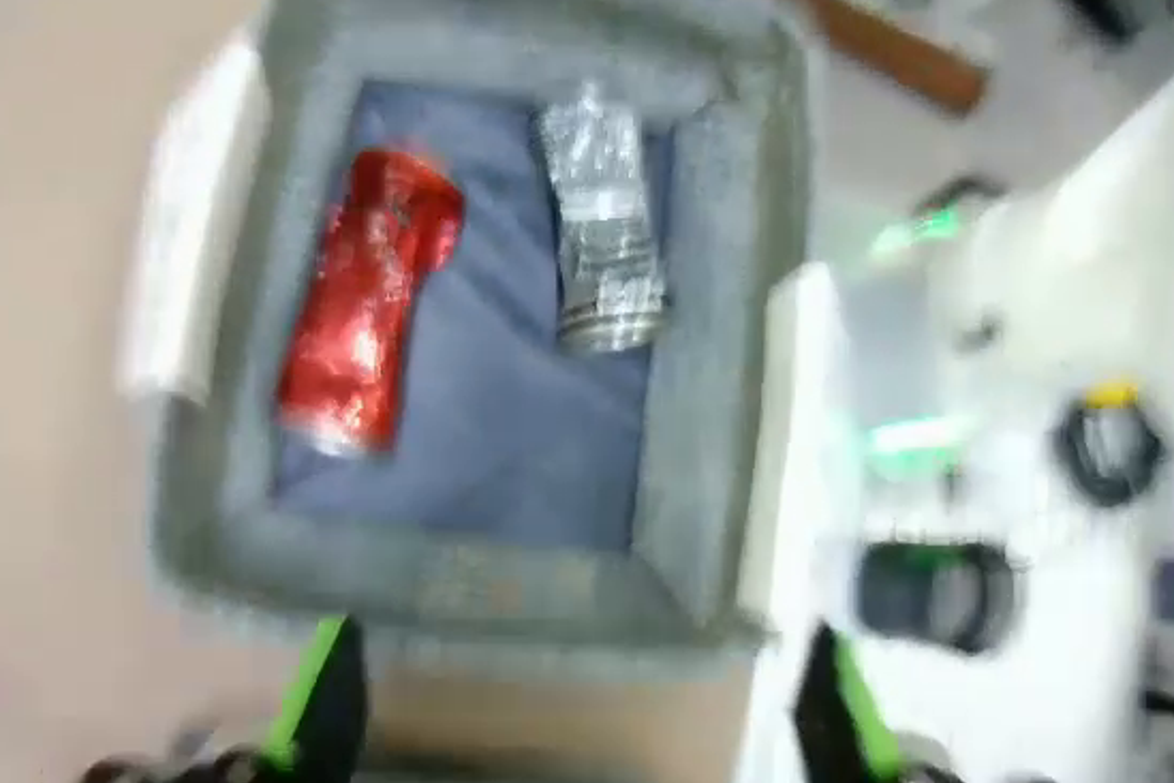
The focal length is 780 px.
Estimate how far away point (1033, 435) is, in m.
0.516
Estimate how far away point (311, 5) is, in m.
0.286
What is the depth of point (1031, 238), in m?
0.317
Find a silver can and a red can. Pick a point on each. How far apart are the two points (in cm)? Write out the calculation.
Silver can: pixel (606, 219), depth ≈ 32.9 cm
Red can: pixel (366, 300), depth ≈ 29.2 cm
Difference in the image plane ≈ 10.6 cm
Depth difference = 32.9 - 29.2 = 3.7 cm
Distance = √(difference in the image plane² + depth difference²) = √(10.6² + 3.7²) = 11.2 cm
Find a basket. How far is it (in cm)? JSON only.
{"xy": [482, 582], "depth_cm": 31.6}
